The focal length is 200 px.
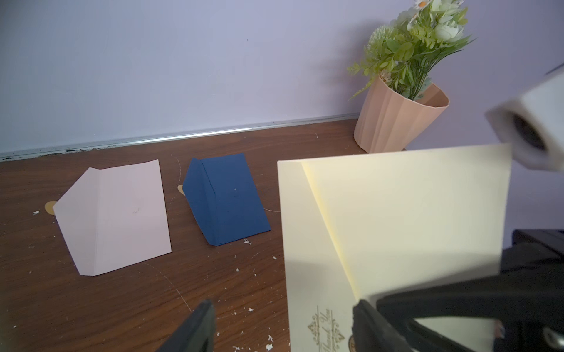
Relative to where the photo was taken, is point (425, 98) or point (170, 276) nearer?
point (170, 276)

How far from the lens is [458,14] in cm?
36.4

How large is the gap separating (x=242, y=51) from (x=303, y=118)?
0.269 meters

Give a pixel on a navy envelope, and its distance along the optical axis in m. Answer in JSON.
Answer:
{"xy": [231, 201], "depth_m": 0.430}

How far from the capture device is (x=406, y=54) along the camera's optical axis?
0.414m

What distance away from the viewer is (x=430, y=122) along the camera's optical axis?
19.52 inches

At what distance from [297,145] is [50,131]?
54.9cm

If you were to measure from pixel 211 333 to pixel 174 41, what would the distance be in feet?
1.583

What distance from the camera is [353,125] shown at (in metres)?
0.690

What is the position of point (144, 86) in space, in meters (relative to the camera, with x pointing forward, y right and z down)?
(0.421, -0.294, -0.211)

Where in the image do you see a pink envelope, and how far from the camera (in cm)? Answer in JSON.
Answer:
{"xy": [115, 213], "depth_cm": 37.2}

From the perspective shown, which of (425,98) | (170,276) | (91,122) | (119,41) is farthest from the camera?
(425,98)

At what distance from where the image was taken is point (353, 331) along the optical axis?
9.5 centimetres

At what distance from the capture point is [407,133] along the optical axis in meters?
0.513

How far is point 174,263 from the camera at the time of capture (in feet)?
1.120

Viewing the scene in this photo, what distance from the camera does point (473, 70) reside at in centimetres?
50.0

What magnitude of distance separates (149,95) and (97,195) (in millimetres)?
222

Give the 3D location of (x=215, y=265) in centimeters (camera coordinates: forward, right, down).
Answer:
(35.2, -11.9, 12.4)

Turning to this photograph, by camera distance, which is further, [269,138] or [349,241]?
[269,138]
